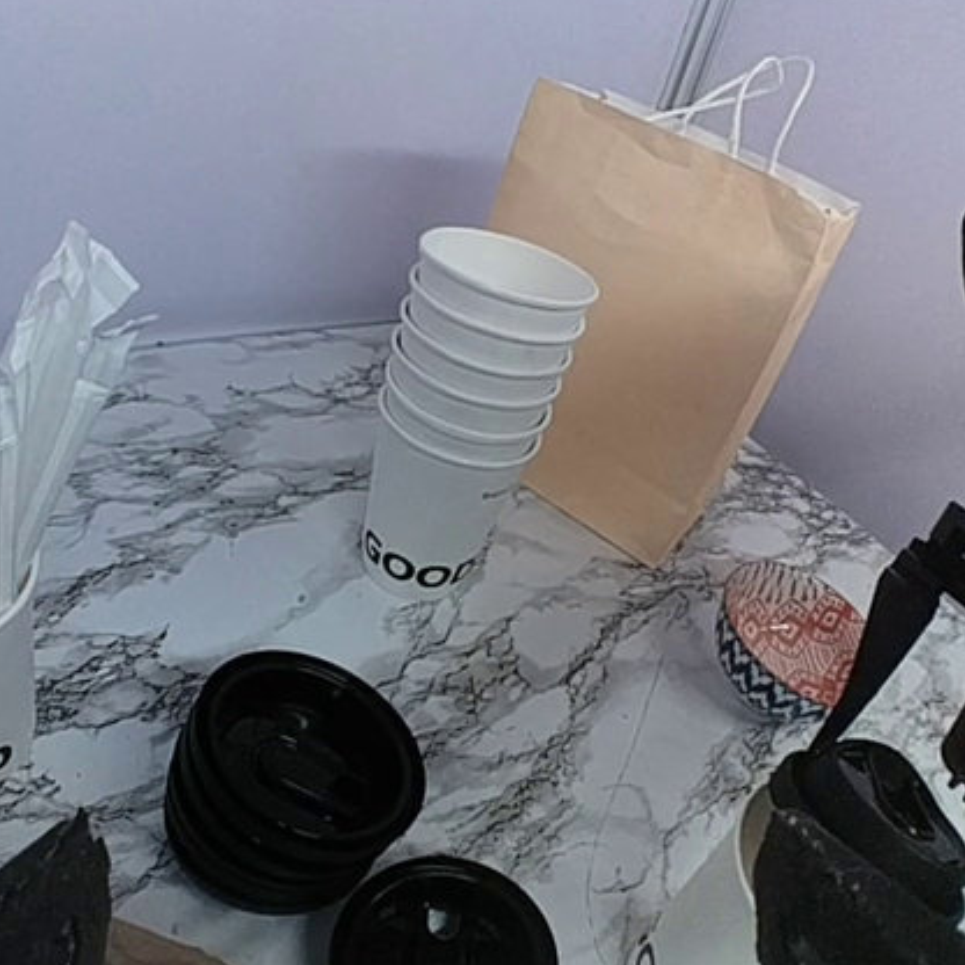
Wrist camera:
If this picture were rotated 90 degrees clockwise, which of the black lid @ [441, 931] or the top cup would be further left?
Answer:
the black lid
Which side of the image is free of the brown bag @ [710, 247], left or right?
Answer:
left
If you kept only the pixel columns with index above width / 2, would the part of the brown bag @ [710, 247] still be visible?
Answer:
yes
